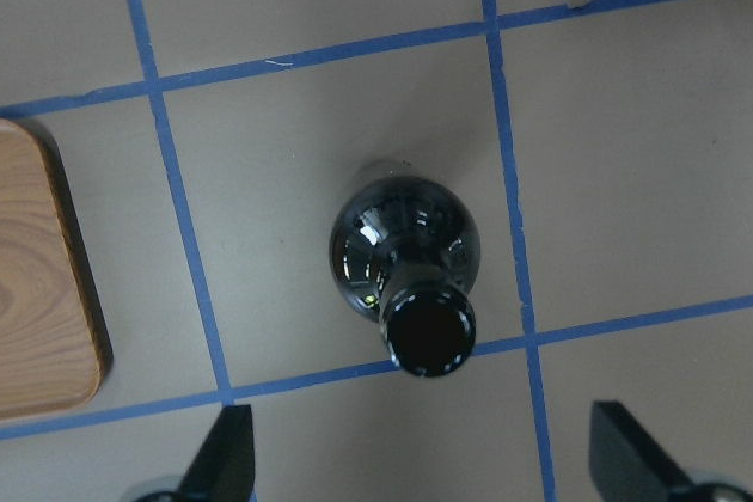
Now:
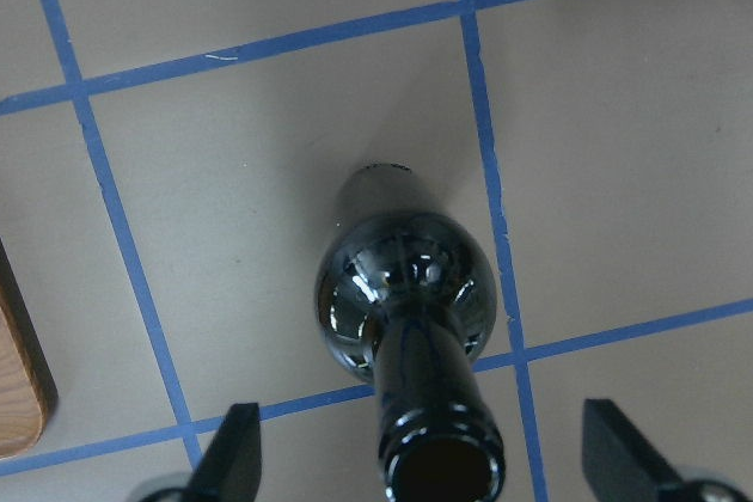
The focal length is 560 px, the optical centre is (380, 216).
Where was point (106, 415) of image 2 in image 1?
[155, 378]
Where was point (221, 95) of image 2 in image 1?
[276, 94]
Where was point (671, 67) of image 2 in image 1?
[671, 84]
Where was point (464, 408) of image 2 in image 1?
moved
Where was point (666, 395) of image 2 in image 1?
[665, 385]
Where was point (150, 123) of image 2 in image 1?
[213, 117]
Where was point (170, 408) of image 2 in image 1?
[212, 374]
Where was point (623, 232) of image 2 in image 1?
[626, 230]
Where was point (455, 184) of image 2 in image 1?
[477, 181]
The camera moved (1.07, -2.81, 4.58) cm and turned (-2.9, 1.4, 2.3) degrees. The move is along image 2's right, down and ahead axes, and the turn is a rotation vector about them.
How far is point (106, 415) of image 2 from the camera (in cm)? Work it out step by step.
Same point in image 1: (155, 378)
Lens distortion: small
Without the rotation = (155, 378) rotated by (2.9, -1.4, -2.3) degrees = (148, 358)
Disparity in y = 358 − 415 = -57 px
Pixels from centre = 358 − 216 = 142 px
Depth = (focal length × move down − pixels from centre × move ahead) / disparity = (560 × (-2.81) − 142 × 4.58) / (-57) = (-1573.6 − 650.36) / (-57) = -2223.96 / (-57) = 39.0 cm
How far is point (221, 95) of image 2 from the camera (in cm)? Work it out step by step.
Same point in image 1: (276, 94)
Lens distortion: small
Without the rotation = (276, 94) rotated by (2.9, -1.4, -2.3) degrees = (255, 68)
Disparity in x = 255 − 221 = 34 px
Pixels from centre = 255 − 380 = -125 px
Depth = (focal length × move right − pixels from centre × move ahead) / disparity = (560 × 1.07 − (-125) × 4.58) / 34 = (599.2 − (-572.5)) / 34 = 1171.7 / 34 = 34.5 cm
